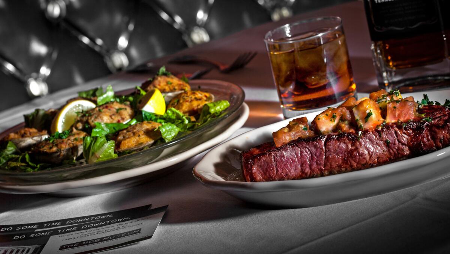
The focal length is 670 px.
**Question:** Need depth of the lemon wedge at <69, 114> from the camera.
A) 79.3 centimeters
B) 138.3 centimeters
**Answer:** A

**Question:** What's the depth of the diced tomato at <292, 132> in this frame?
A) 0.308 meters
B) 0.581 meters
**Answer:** B

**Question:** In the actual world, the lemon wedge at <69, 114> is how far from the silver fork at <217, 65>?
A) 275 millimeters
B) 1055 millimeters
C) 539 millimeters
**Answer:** A

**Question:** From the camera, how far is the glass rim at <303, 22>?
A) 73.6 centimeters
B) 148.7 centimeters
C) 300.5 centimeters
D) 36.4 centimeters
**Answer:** A

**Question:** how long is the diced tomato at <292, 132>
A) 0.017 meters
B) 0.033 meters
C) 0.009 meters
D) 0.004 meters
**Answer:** B

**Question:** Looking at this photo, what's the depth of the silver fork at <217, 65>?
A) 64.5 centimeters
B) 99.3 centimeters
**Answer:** B

